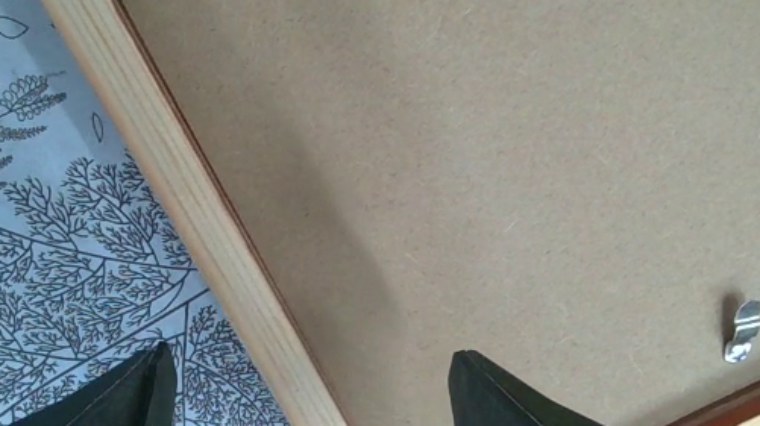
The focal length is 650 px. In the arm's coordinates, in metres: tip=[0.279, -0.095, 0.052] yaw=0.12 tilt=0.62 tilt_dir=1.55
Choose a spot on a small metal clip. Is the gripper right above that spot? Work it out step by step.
Small metal clip: pixel (750, 313)
Spot straight below the gripper: (302, 312)
Offset right in the picture ~ 0.134 m
Offset up in the picture ~ -0.004 m
Picture right, in the arm's axes = (cos(yaw), sin(yaw)) = (cos(0.12), sin(0.12)) = (0.993, 0.120)
Picture up, in the arm's axes = (-sin(yaw), cos(yaw)) = (-0.120, 0.993)
Move = offset right * picture right + offset up * picture up = 0.134 * (0.993, 0.120) + (-0.004) * (-0.120, 0.993) = (0.134, 0.012) m
Target = tip + move = (0.279, -0.095) + (0.134, 0.012) = (0.413, -0.083) m
Length of the move = sqrt(0.134**2 + 0.012**2) = 0.135 m
Lined up (within 0.02 m)? 0.135 >= 0.02, so no
